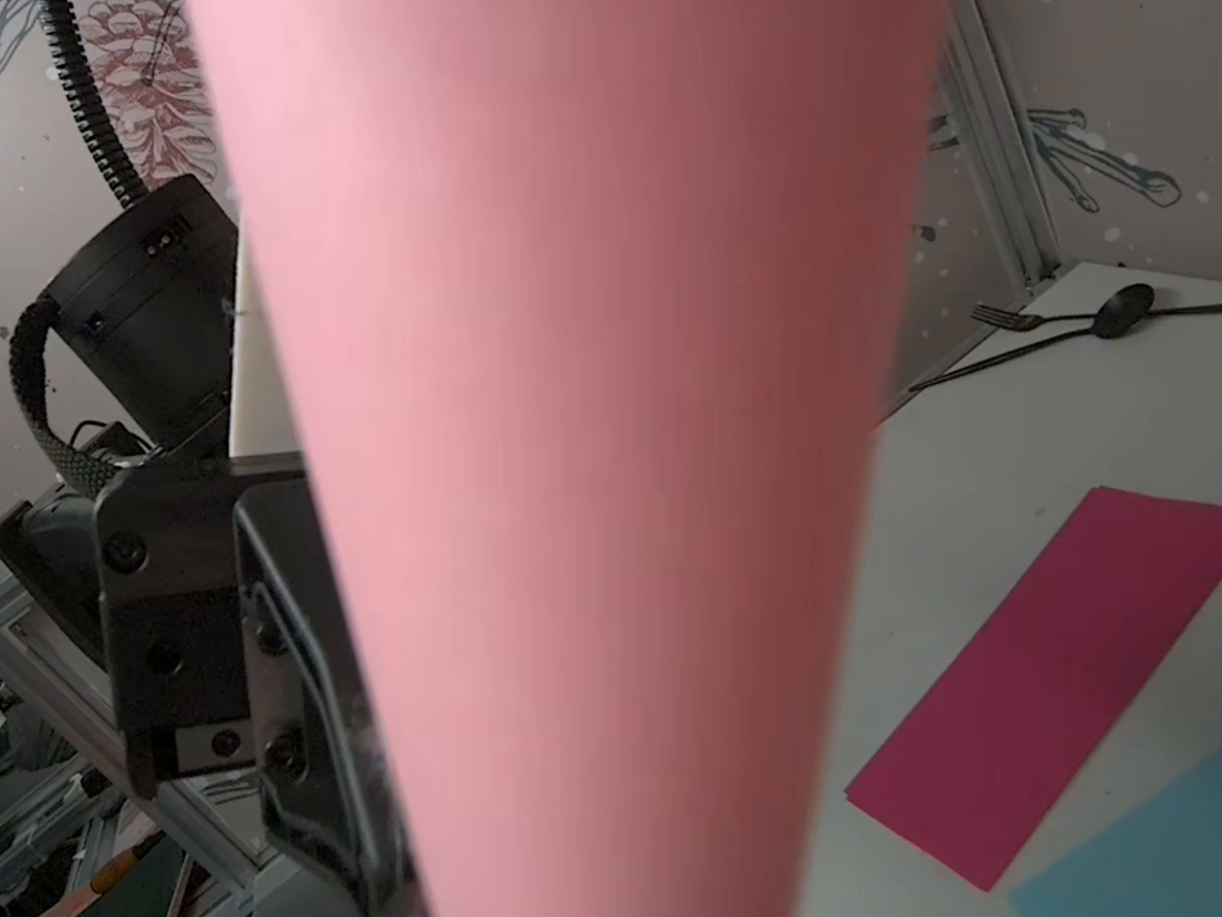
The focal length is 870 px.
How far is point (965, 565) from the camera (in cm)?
66.8
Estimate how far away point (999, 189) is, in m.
0.896
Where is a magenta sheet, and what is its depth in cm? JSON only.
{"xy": [963, 782], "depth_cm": 54.4}
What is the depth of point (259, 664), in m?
0.167
